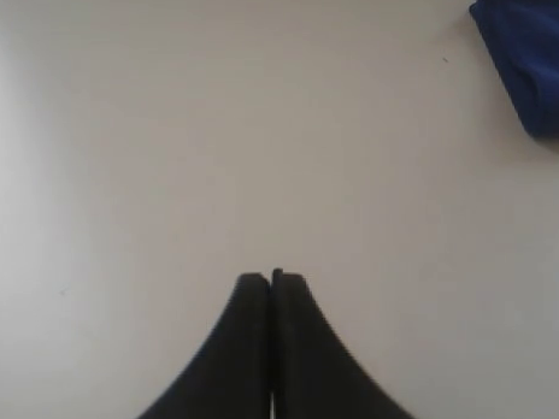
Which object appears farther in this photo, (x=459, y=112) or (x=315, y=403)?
(x=459, y=112)

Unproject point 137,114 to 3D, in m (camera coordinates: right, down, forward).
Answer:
(-0.092, -0.062, 0.381)

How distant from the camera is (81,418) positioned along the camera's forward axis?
9.54 inches

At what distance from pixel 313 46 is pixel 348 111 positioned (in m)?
0.082

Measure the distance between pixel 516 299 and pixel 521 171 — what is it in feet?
0.281

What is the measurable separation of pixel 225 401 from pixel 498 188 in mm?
274

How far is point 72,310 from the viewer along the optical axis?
278mm

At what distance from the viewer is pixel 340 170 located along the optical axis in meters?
0.334

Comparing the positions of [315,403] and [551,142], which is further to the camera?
[551,142]

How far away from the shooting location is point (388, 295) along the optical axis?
275 mm

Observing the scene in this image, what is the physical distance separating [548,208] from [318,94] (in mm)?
154

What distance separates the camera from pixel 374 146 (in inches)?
13.63

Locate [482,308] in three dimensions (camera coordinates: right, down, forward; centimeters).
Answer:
(8.8, 4.3, 26.8)

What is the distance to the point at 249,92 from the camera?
39.1cm

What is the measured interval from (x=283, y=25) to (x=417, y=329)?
275 millimetres

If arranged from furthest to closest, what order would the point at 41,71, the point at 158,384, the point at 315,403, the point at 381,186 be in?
the point at 41,71
the point at 381,186
the point at 158,384
the point at 315,403

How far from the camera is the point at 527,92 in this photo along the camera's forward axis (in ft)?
1.161

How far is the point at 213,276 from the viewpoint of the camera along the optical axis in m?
0.288

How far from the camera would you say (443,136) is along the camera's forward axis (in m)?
0.349

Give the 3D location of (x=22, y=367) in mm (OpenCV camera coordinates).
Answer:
(-110, 67, 259)

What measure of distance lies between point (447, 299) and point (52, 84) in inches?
11.88

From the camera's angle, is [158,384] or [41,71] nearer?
[158,384]

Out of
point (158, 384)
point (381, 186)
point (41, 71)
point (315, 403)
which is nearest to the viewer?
point (315, 403)
